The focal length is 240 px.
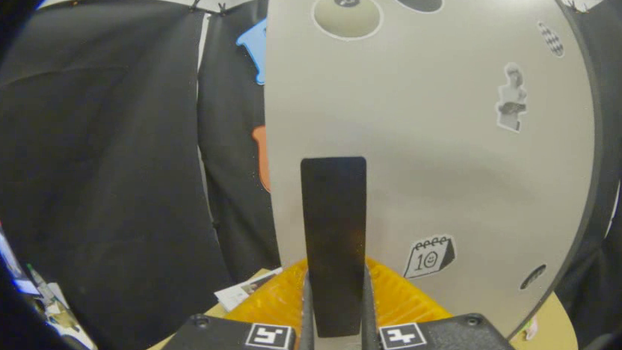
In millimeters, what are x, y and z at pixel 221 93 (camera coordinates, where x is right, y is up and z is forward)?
(-383, 383, 909)

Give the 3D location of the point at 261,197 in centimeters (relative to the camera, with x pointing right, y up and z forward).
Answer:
(-19.3, -9.8, 91.6)

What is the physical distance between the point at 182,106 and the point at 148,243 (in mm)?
657

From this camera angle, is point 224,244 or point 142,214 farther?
point 224,244

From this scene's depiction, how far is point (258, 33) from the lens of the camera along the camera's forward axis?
0.832m

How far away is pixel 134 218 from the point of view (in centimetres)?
72.7

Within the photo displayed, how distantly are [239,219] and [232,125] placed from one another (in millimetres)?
442

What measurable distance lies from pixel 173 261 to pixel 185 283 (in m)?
0.140

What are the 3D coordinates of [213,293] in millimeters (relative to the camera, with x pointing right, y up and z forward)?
(-487, -659, 961)

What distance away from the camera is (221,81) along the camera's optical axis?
2.961 feet

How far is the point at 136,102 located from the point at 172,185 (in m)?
0.415

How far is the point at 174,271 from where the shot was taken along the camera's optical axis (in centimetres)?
83.4

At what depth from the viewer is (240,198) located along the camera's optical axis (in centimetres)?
94.5

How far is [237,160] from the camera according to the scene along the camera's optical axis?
3.030 ft

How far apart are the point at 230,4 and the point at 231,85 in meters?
0.603

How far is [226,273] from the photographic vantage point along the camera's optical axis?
40.41 inches

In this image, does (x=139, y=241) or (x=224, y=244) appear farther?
(x=224, y=244)

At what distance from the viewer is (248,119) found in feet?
2.920

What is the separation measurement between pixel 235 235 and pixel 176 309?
21.42 inches

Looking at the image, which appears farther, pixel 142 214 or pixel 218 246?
pixel 218 246

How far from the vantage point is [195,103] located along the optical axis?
3.007 feet
